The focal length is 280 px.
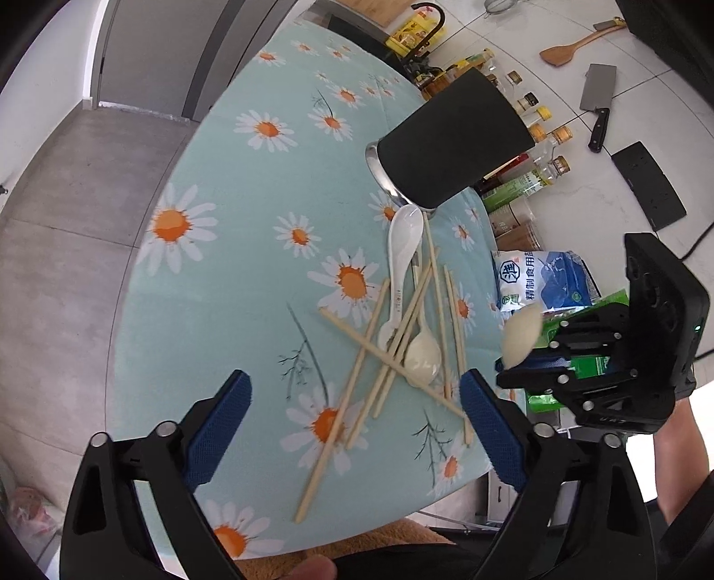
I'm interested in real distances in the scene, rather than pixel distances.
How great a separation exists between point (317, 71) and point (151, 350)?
417 millimetres

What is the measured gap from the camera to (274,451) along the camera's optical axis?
0.424 ft

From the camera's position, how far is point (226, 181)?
165 mm

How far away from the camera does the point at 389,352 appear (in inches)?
7.97

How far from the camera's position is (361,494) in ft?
0.49

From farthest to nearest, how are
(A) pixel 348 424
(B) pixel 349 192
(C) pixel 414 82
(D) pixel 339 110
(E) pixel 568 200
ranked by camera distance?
(C) pixel 414 82 > (E) pixel 568 200 > (D) pixel 339 110 > (B) pixel 349 192 > (A) pixel 348 424

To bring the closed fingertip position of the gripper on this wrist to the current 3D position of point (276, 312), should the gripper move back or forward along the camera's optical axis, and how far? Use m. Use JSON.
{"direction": "forward", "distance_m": 0.030}

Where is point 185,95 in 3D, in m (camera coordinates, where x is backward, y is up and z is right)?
(-0.877, 1.002, -0.855)

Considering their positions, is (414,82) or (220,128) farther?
(414,82)

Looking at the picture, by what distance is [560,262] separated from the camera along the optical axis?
361 millimetres

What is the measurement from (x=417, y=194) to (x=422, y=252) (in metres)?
0.06

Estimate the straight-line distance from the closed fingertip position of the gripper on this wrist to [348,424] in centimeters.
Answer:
5.7

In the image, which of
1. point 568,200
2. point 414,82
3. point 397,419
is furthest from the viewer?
point 414,82

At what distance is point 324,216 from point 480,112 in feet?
0.56

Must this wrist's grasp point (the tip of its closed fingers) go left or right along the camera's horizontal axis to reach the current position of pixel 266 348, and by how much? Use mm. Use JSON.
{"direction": "left", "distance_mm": 52}

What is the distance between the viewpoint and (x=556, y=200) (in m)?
0.41

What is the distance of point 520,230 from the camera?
40.4cm

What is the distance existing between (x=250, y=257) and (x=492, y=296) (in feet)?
1.10

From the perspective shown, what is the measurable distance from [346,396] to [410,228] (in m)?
0.16

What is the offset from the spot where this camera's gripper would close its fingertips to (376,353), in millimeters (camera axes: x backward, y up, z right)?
(-65, -5, 13)

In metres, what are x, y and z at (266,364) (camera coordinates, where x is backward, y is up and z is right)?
(-0.146, -0.037, -0.052)

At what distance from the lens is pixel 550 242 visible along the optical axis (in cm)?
41.5

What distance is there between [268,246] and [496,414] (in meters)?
0.16

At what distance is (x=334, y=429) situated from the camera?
0.16 meters

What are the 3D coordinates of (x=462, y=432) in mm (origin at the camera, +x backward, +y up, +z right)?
(-231, -130, 101)

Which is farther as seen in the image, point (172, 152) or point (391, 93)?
point (172, 152)

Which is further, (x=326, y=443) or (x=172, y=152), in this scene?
(x=172, y=152)
